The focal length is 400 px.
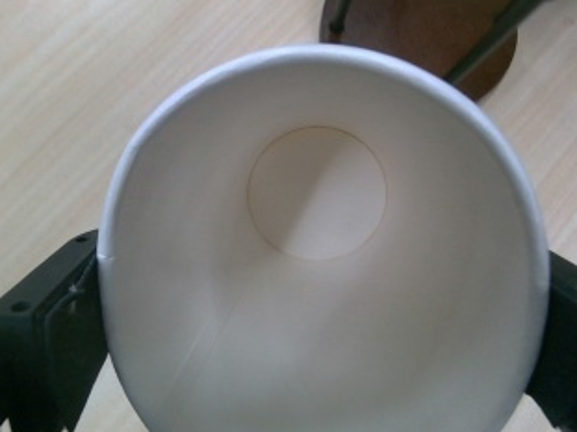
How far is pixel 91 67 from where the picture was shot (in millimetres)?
223

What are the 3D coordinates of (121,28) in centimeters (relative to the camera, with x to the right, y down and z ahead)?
(-9.8, -11.0, 22.9)

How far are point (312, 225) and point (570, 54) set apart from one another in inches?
8.08

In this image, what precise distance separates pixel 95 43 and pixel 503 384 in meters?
0.251

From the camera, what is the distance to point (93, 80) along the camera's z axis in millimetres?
222

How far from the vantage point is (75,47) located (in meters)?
0.225

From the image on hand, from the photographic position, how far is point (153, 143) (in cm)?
7.1

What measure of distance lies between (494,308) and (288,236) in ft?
0.247

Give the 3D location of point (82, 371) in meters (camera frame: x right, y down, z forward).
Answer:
(-0.037, 0.028, 0.070)

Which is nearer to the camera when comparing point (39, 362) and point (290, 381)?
point (39, 362)

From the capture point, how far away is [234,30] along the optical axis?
234 millimetres

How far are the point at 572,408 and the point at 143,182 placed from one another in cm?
8.5

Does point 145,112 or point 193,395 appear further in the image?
point 145,112

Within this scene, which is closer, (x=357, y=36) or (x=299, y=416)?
(x=299, y=416)

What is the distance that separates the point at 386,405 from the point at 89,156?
0.645 feet

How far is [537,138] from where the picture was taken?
0.233 m

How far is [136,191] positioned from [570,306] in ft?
0.260

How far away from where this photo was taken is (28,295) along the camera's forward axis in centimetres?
6.3

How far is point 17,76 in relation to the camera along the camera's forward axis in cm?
21.9

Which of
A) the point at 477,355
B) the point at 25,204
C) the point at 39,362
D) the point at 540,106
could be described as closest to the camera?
the point at 39,362

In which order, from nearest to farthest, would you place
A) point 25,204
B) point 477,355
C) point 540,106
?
point 477,355 < point 25,204 < point 540,106

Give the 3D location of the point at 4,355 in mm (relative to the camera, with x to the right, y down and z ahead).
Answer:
(-45, 22, 60)

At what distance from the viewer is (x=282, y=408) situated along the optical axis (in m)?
0.092
